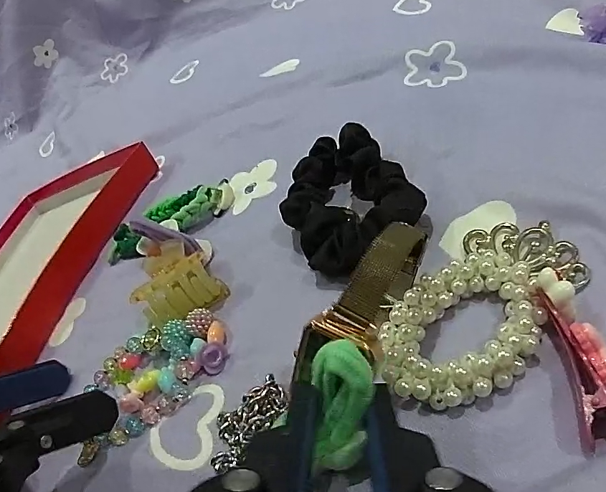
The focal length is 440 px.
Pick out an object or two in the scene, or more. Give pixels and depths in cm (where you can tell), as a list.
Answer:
- gold mesh watch (368, 277)
- pink clip (592, 370): 10.0 cm
- light green hair tie (338, 399)
- pearl bracelet (470, 333)

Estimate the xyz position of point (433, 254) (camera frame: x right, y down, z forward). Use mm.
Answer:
(52, 3, 172)

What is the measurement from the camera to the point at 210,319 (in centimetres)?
18.8

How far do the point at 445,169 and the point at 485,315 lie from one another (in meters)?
0.086

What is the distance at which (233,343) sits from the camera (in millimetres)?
181

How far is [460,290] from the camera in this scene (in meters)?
0.150

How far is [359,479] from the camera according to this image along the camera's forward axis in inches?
4.56

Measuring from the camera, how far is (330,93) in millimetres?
299

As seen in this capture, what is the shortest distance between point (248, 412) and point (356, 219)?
3.65 inches

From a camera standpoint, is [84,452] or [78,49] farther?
[78,49]

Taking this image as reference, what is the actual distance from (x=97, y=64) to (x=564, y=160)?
0.564m

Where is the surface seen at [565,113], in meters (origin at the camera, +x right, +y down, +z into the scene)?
(0.138, -0.074, 0.199)

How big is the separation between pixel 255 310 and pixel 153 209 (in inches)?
5.35

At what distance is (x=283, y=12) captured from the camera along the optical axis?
0.434 meters

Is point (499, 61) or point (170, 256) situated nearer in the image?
point (170, 256)

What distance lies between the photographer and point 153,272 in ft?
0.676

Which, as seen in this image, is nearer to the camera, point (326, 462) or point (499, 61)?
point (326, 462)

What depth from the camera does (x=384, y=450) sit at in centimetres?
8.8
